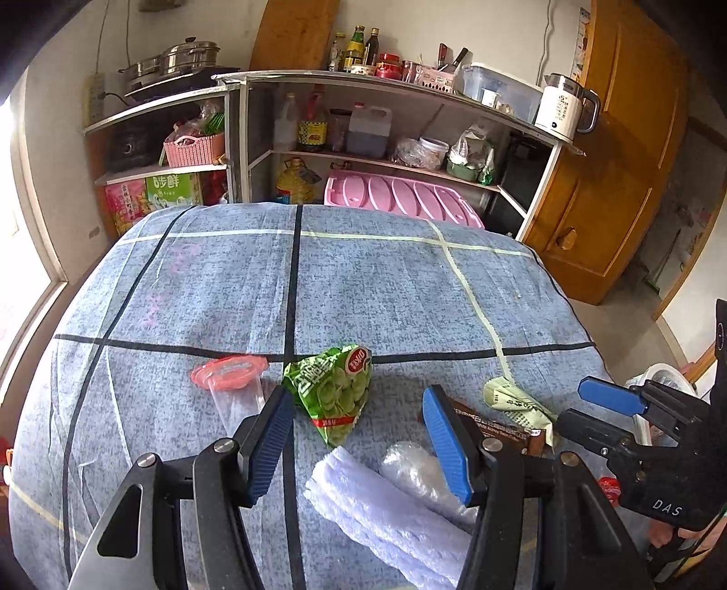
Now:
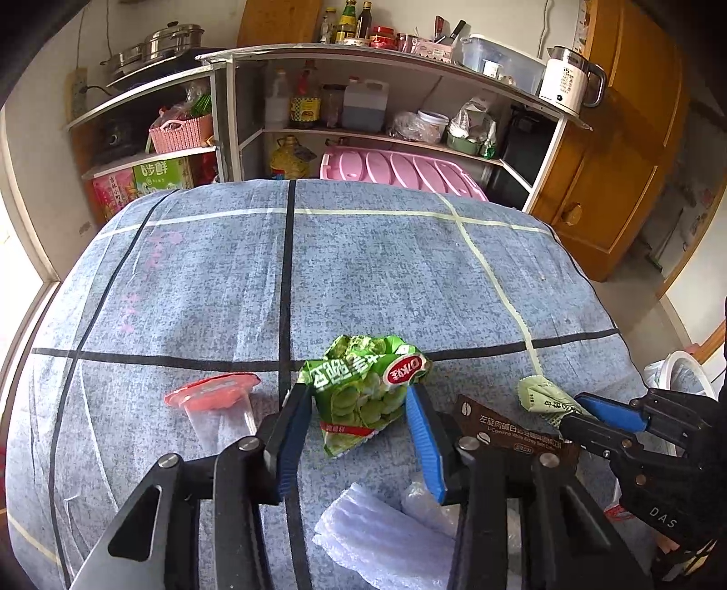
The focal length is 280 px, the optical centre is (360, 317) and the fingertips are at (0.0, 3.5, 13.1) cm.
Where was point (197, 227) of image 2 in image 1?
[215, 241]
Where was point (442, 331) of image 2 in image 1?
[421, 337]
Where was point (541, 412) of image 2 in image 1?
[503, 409]
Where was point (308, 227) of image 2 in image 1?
[312, 248]
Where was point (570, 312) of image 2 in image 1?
[542, 325]
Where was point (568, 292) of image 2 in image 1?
[544, 308]
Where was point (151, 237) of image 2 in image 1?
[173, 247]
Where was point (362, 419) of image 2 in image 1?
[343, 409]
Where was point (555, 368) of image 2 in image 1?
[524, 373]
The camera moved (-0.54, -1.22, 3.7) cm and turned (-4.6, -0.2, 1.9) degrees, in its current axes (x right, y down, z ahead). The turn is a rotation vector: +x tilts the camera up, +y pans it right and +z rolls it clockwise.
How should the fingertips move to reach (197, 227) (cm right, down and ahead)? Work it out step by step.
In image 1: (215, 241)
Lens distortion: too large to triangulate
Estimated depth ≈ 21.7 cm
Right of the camera ≈ -15.1 cm
Down from the camera ≈ -8.4 cm
Offset = (right, down, depth) − fingertips = (-15.1, -8.4, 21.7) − (0.0, 3.5, 13.1) = (-15.1, -11.9, 8.6) cm
Between the fingers? no
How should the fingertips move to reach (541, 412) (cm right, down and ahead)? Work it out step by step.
In image 1: (503, 409)
Lens distortion: too large to triangulate
Estimated depth ≈ 13.7 cm
Right of the camera ≈ 11.0 cm
Down from the camera ≈ 5.8 cm
Offset = (right, down, depth) − fingertips = (11.0, 5.8, 13.7) − (0.0, 3.5, 13.1) = (11.0, 2.3, 0.6) cm
Between the fingers? no
